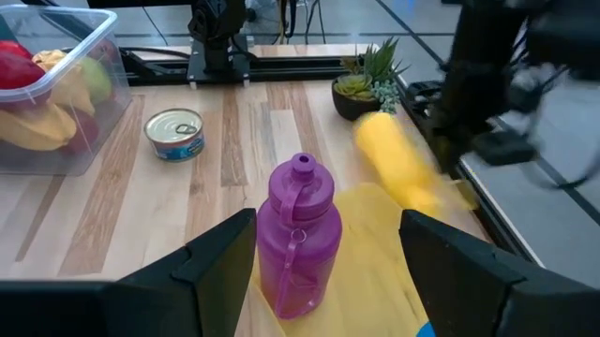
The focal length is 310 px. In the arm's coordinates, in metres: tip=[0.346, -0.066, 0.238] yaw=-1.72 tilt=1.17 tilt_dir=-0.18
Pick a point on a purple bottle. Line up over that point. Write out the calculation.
Purple bottle: at (298, 237)
Going straight down, the gripper lands: below the image
Offset right in the image: about -0.005 m
Offset up in the image: about 0.063 m
Image right, in the arm's axes = (cos(yaw), sin(yaw)) = (cos(-1.72), sin(-1.72)) = (-0.149, -0.989)
Image up, in the arm's axes = (-sin(yaw), cos(yaw)) = (0.989, -0.149)
Move = offset right * image right + offset up * image up = -0.005 * (-0.149, -0.989) + 0.063 * (0.989, -0.149) = (0.063, -0.004) m
Target = tip + move = (0.346, -0.066) + (0.063, -0.004) = (0.409, -0.070) m
Length of the move = sqrt(0.063^2 + (-0.004)^2) = 0.063 m
Already lined up (within 0.02 m)? 0.063 >= 0.02, so no
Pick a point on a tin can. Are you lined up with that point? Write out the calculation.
Tin can: at (173, 126)
Going straight down, the gripper lands: below the image
Offset right in the image: about -0.194 m
Offset up in the image: about 0.321 m
Image right, in the arm's axes = (cos(yaw), sin(yaw)) = (cos(-1.72), sin(-1.72)) = (-0.149, -0.989)
Image up, in the arm's axes = (-sin(yaw), cos(yaw)) = (0.989, -0.149)
Move = offset right * image right + offset up * image up = -0.194 * (-0.149, -0.989) + 0.321 * (0.989, -0.149) = (0.346, 0.144) m
Target = tip + move = (0.346, -0.066) + (0.346, 0.144) = (0.692, 0.078) m
Length of the move = sqrt(0.346^2 + 0.144^2) = 0.375 m
Lined up (within 0.02 m)? 0.375 >= 0.02, so no
